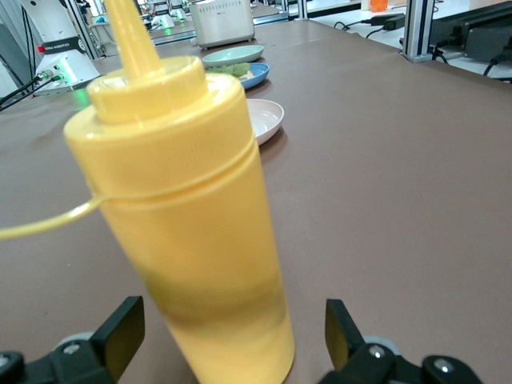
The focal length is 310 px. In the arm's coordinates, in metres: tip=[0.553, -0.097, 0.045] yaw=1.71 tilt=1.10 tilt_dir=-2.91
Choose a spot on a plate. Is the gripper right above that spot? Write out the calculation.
Plate: at (266, 112)
Going straight down, the gripper lands at: (237, 305)
Offset right in the picture ≈ 0.023 m
Offset up in the picture ≈ 0.400 m
Picture right, in the arm's axes = (cos(yaw), sin(yaw)) = (cos(1.71), sin(1.71)) = (-0.139, 0.990)
Picture up, in the arm's axes = (-sin(yaw), cos(yaw)) = (-0.990, -0.139)
Move = offset right * picture right + offset up * picture up = 0.023 * (-0.139, 0.990) + 0.400 * (-0.990, -0.139) = (-0.399, -0.033) m
Target = tip + move = (0.553, -0.097) + (-0.399, -0.033) = (0.154, -0.130) m
Length of the move = sqrt((-0.399)^2 + (-0.033)^2) = 0.400 m
Lined up (within 0.02 m)? 0.400 >= 0.02, so no
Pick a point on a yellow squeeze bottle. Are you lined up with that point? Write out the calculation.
Yellow squeeze bottle: at (162, 144)
Going straight down, the gripper lands at: (237, 305)
Offset right in the picture ≈ 0.004 m
Offset up in the picture ≈ -0.026 m, ignoring height (the point only appears above the landing spot because of the viewpoint)
Picture right, in the arm's axes = (cos(yaw), sin(yaw)) = (cos(1.71), sin(1.71)) = (-0.139, 0.990)
Picture up, in the arm's axes = (-sin(yaw), cos(yaw)) = (-0.990, -0.139)
Move = offset right * picture right + offset up * picture up = 0.004 * (-0.139, 0.990) + (-0.026) * (-0.990, -0.139) = (0.025, 0.008) m
Target = tip + move = (0.553, -0.097) + (0.025, 0.008) = (0.578, -0.089) m
Length of the move = sqrt(0.025^2 + 0.008^2) = 0.026 m
Lined up (within 0.02 m)? 0.026 >= 0.02, so no
